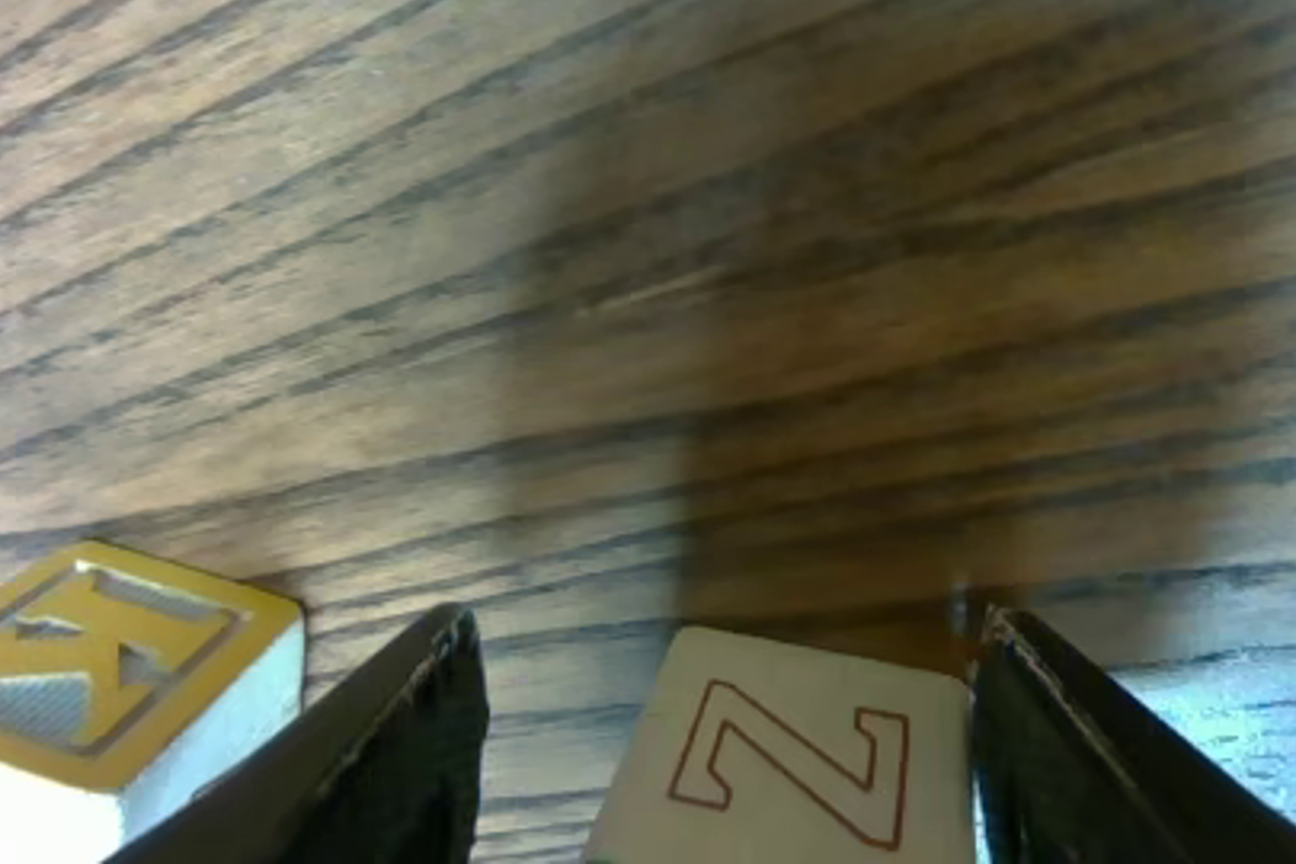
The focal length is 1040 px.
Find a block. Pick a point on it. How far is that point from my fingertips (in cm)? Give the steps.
Where the fingertips would meet: at (721, 665), depth ≈ 9.5 cm
Block: at (792, 766), depth ≈ 8.7 cm
Ahead = object depth - fingertip depth = 8.7 - 9.5 = -0.8 cm
Right of the fingertips ≈ 0.6 cm
Down from the fingertips ≈ 0.6 cm
Straight-line distance = sqrt(ahead^2 + right^2 + down^2) = sqrt((-0.8)^2 + 0.6^2 + 0.6^2) = 1.2 cm
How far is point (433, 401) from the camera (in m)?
0.104
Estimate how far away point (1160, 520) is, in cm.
9.2
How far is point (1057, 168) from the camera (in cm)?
8.6
